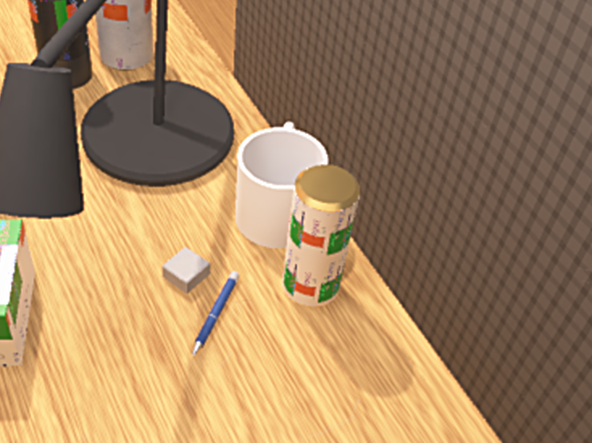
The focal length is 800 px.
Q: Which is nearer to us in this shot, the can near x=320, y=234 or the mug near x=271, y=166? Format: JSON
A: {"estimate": "can"}
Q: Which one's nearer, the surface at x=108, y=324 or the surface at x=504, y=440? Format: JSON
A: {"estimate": "surface at x=108, y=324"}
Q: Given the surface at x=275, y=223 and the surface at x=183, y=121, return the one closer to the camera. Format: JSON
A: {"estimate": "surface at x=275, y=223"}
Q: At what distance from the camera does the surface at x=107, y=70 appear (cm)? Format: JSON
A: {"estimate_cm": 94.5}
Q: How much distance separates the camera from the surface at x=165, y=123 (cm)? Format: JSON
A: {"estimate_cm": 86.1}
